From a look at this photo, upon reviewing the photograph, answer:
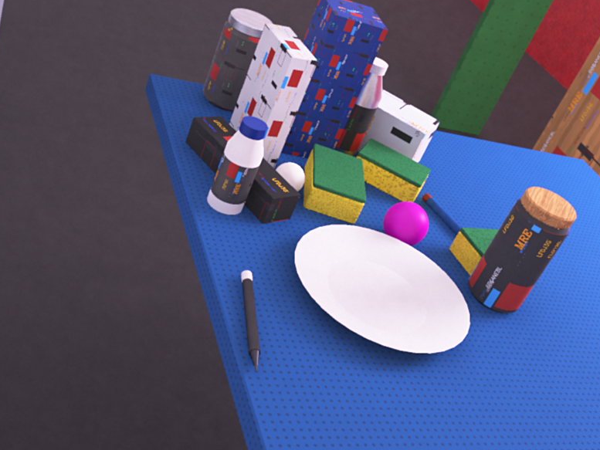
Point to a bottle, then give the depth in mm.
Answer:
(238, 167), 909 mm

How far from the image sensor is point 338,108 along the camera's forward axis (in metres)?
1.091

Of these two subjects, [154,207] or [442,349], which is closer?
[442,349]

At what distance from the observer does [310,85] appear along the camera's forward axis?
1060 mm

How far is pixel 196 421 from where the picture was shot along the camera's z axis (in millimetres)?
1537

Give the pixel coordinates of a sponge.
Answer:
(392, 171)

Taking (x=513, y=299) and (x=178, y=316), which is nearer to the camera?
(x=513, y=299)

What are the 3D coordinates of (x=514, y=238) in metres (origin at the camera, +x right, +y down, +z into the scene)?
(0.249, 0.015, 0.933)

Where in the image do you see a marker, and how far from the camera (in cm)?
(442, 213), 112.2 cm

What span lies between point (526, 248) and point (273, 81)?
36.7 cm

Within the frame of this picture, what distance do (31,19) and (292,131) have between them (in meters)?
1.873

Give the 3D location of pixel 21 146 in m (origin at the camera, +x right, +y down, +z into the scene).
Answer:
(-0.711, -0.201, 2.059)

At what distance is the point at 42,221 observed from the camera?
6.064 feet

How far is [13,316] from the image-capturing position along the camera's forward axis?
1.585m

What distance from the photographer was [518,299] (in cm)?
97.1

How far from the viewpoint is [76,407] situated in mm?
1463

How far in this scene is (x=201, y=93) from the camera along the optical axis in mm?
1178

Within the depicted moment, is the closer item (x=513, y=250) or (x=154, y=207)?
(x=513, y=250)

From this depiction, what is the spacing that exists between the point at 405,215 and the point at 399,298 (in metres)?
0.119

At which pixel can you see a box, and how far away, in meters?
(275, 86), 1.000 meters

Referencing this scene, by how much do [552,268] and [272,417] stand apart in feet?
1.887
